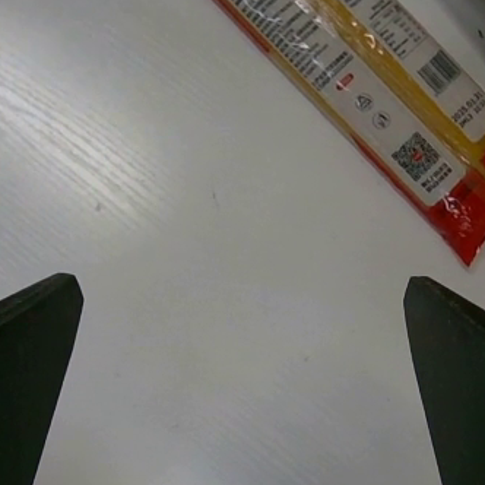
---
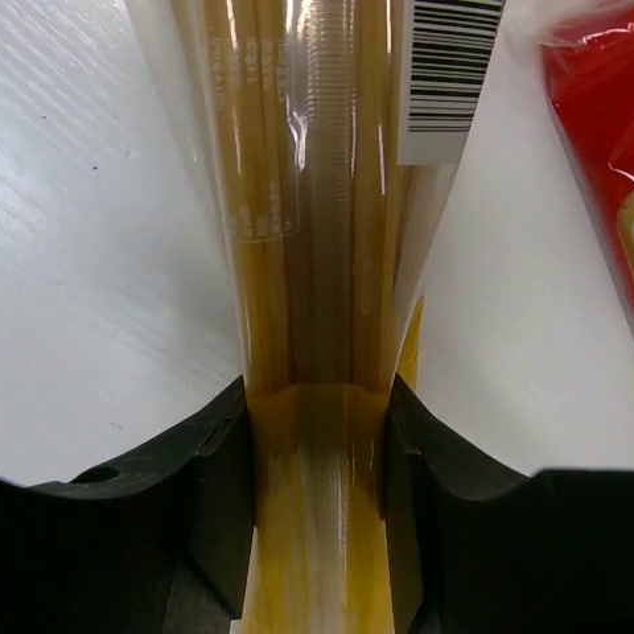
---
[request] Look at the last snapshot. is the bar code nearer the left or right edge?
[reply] Right.
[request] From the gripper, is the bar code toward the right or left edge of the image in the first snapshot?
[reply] Right.
